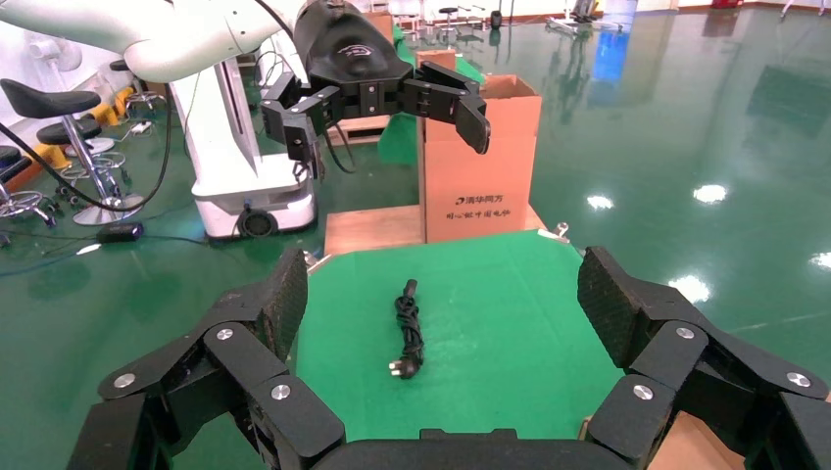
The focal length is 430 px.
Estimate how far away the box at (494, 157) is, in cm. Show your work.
True size: about 22.0 cm
Edge pixels: (423, 159), (534, 157)
Apparent size = sqrt((534 - 423)^2 + (159 - 157)^2) = 111 px
Distance from the camera = focal length * true size / apparent size = 430 * 22.0 / 111 = 85.2 cm
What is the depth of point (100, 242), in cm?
111.5
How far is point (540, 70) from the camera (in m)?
2.42
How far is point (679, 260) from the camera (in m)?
0.93
